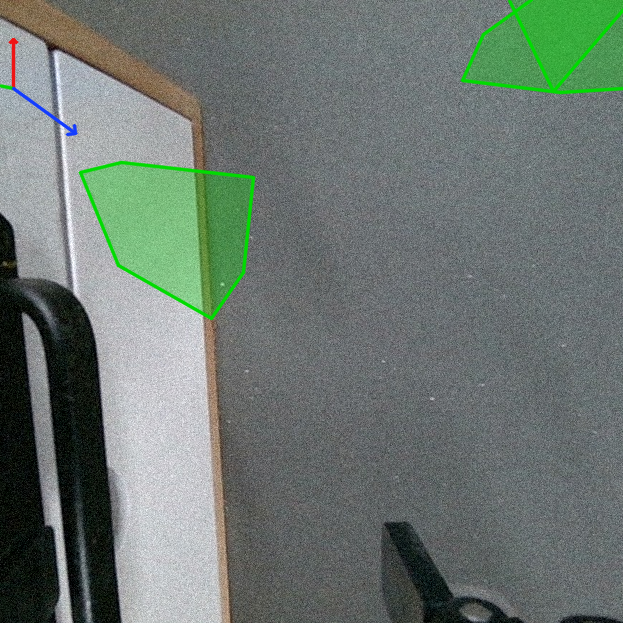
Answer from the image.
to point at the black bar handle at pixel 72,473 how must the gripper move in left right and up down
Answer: left 1.4 in / up 1.3 in
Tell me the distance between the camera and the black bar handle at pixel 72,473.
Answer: 5.4 in
